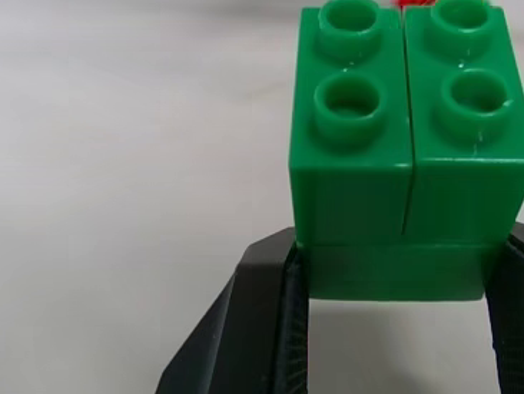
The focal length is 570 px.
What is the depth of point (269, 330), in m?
0.07
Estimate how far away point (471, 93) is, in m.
0.08
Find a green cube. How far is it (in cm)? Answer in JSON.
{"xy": [351, 151], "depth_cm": 7.5}
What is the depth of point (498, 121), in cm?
7.3
